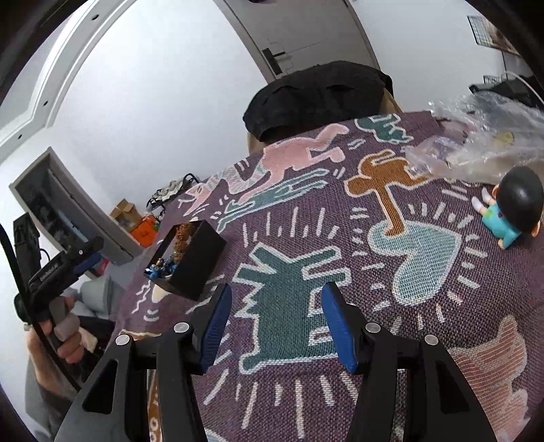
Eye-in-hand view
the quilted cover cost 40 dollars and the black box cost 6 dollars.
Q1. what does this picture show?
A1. it shows a robot-style gripper over a patterned quilted cover with an open black box, some black fabric and a clear plastic bag on it.

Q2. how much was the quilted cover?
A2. 40 dollars

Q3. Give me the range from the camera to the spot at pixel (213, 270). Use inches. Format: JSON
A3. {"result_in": 12.7}

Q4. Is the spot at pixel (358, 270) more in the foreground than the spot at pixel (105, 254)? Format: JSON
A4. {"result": true}

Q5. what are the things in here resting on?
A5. they're on a dark purple quilted cover with pink, teal and brown shapes.

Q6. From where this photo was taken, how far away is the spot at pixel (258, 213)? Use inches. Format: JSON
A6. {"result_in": 14.5}

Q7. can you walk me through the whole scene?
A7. a wide fisheye view shows a dark purple patterned cover with a small open black box of mixed items on its left side. a bundle of black fabric sits at the far end, and there's a clear plastic bag and a small blue and orange toy-like thing on the right. black gripper fingers poke in from the bottom.

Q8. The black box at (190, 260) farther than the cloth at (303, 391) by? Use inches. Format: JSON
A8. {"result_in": 5.5}

